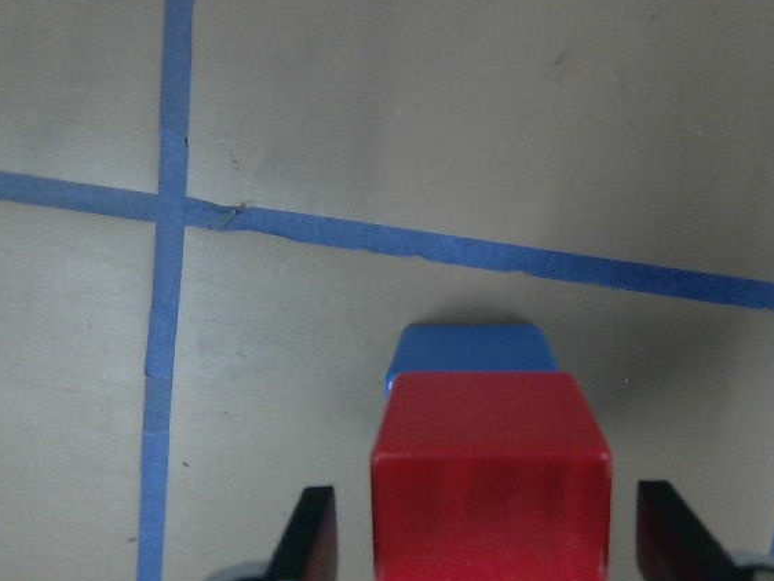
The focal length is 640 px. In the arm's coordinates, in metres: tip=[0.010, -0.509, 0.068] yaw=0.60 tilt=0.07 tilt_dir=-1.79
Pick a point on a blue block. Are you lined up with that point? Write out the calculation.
Blue block: pixel (429, 347)
Where the gripper would land: (484, 514)
Offset right in the picture ≈ -0.016 m
Offset up in the picture ≈ 0.032 m
Picture right, in the arm's axes = (cos(yaw), sin(yaw)) = (cos(0.60), sin(0.60)) = (0.825, 0.565)
Picture up, in the arm's axes = (-sin(yaw), cos(yaw)) = (-0.565, 0.825)
Move = offset right * picture right + offset up * picture up = -0.016 * (0.825, 0.565) + 0.032 * (-0.565, 0.825) = (-0.031, 0.017) m
Target = tip + move = (0.010, -0.509) + (-0.031, 0.017) = (-0.021, -0.492) m
Distance to move = sqrt((-0.031)^2 + 0.017^2) = 0.035 m
Lined up (within 0.02 m)? 0.035 >= 0.02, so no
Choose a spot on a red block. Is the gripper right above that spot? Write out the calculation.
Red block: pixel (493, 461)
Where the gripper would land: (484, 514)
Offset right in the picture ≈ 0.001 m
Offset up in the picture ≈ 0.026 m
Picture right, in the arm's axes = (cos(yaw), sin(yaw)) = (cos(0.60), sin(0.60)) = (0.825, 0.565)
Picture up, in the arm's axes = (-sin(yaw), cos(yaw)) = (-0.565, 0.825)
Move = offset right * picture right + offset up * picture up = 0.001 * (0.825, 0.565) + 0.026 * (-0.565, 0.825) = (-0.014, 0.022) m
Target = tip + move = (0.010, -0.509) + (-0.014, 0.022) = (-0.004, -0.487) m
Distance to move = sqrt((-0.014)^2 + 0.022^2) = 0.026 m
Lined up (within 0.02 m)? 0.026 >= 0.02, so no
